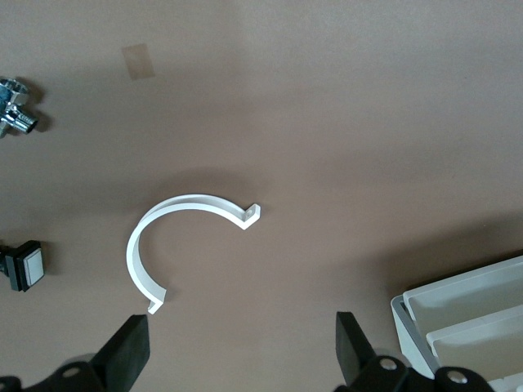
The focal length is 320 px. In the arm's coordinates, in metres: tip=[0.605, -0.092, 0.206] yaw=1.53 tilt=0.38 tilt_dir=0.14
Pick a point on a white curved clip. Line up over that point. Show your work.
White curved clip: pixel (187, 201)
Where the gripper would land: (239, 171)
Error right in the picture: about -0.061 m
Error up in the picture: about -0.032 m
Picture right, in the arm's axes = (cos(yaw), sin(yaw)) = (cos(1.53), sin(1.53)) = (0.041, 0.999)
Picture up, in the arm's axes = (-sin(yaw), cos(yaw)) = (-0.999, 0.041)
Move = error right * picture right + error up * picture up = -0.061 * (0.041, 0.999) + (-0.032) * (-0.999, 0.041) = (0.029, -0.062) m
New position = tip + move = (0.605, -0.092) + (0.029, -0.062) = (0.634, -0.154) m
Distance to move = sqrt(0.029^2 + (-0.062)^2) = 0.068 m
Lined up to begin with (within 0.02 m)? 0.068 >= 0.02, so no
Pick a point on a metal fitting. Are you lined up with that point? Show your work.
Metal fitting: pixel (15, 119)
Where the gripper would land: (239, 171)
Error right in the picture: about -0.207 m
Error up in the picture: about 0.069 m
Picture right, in the arm's axes = (cos(yaw), sin(yaw)) = (cos(1.53), sin(1.53)) = (0.041, 0.999)
Picture up, in the arm's axes = (-sin(yaw), cos(yaw)) = (-0.999, 0.041)
Move = error right * picture right + error up * picture up = -0.207 * (0.041, 0.999) + 0.069 * (-0.999, 0.041) = (-0.077, -0.204) m
New position = tip + move = (0.605, -0.092) + (-0.077, -0.204) = (0.528, -0.296) m
Distance to move = sqrt((-0.077)^2 + (-0.204)^2) = 0.218 m
Lined up (within 0.02 m)? 0.218 >= 0.02, so no
